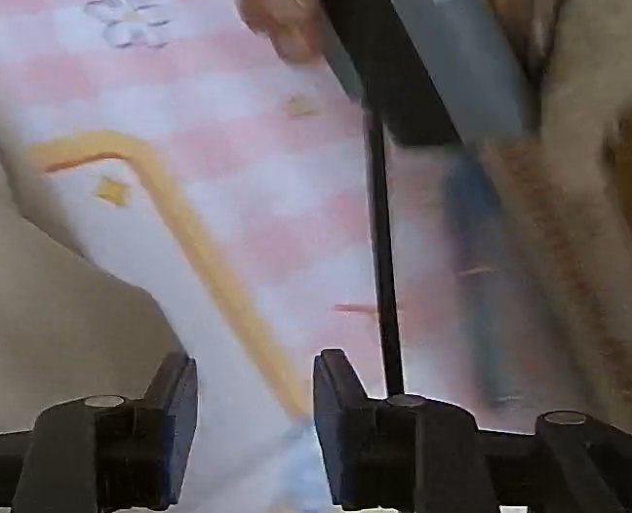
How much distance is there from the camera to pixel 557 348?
0.34 m

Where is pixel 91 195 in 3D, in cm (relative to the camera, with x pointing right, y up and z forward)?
(-7.9, 2.1, 24.6)

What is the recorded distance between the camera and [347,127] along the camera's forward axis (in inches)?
13.69

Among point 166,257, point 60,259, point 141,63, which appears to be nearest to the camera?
point 60,259

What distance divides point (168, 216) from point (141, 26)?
102 millimetres

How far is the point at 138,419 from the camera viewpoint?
0.336ft

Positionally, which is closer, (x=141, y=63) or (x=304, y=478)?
(x=304, y=478)

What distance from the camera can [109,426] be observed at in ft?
0.33

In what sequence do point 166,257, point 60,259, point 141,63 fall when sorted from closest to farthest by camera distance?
point 60,259 < point 166,257 < point 141,63

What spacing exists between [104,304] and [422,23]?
0.421 feet

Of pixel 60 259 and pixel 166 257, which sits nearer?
pixel 60 259

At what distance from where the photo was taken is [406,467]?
0.340 ft

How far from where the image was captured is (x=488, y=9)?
0.635 feet

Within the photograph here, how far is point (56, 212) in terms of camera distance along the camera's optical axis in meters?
0.23

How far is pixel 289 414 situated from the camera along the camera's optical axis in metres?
0.24

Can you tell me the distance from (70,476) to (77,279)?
15.0 cm

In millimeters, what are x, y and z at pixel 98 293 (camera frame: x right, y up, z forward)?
(-69, -12, 223)

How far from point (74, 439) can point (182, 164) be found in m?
0.20

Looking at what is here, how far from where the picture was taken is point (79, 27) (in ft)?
0.94

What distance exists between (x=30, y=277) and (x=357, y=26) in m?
0.12

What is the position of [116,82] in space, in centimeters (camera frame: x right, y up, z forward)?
(-8.1, 7.0, 28.1)

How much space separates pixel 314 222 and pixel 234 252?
0.147 feet
